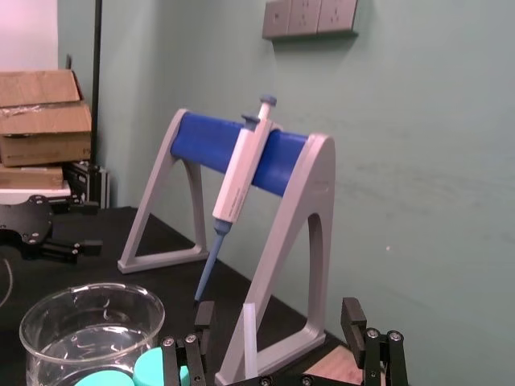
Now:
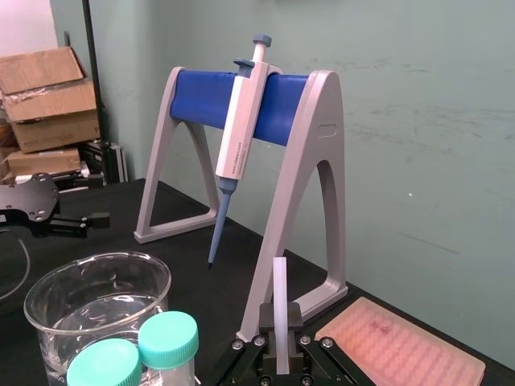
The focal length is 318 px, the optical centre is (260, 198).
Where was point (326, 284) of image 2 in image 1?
[305, 330]
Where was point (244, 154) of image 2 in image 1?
[241, 199]
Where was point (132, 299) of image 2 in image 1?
[120, 331]
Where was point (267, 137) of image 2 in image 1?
[264, 186]
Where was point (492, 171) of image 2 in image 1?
[463, 234]
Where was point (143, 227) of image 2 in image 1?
[128, 257]
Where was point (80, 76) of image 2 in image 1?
[76, 99]
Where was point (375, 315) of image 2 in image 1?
[351, 365]
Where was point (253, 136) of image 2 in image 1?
[252, 183]
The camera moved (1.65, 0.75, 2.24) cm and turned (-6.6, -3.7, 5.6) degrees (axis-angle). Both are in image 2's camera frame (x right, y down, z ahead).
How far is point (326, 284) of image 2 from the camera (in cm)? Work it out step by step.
Same point in image 1: (305, 330)
Lens distortion: small
Without the rotation = (305, 330) rotated by (6.6, 3.7, -5.6) degrees = (335, 284)
Parallax in x = 335 − 326 = 9 px, too small to triangulate
Estimated depth ≈ 41.0 cm
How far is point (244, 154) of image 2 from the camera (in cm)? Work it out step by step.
Same point in image 1: (241, 199)
Lens distortion: small
Without the rotation = (241, 199) rotated by (6.6, 3.7, -5.6) degrees = (260, 163)
Parallax in x = 260 − 244 = 16 px
Pixels from centre = 260 − 260 = 0 px
Depth = (focal length × move right − pixels from centre × move ahead) ÷ parallax = (318 × 1.65 − 0 × 2.24) ÷ 16 = (524.7 − 0) ÷ 16 = 524.7 ÷ 16 = 32.8 cm
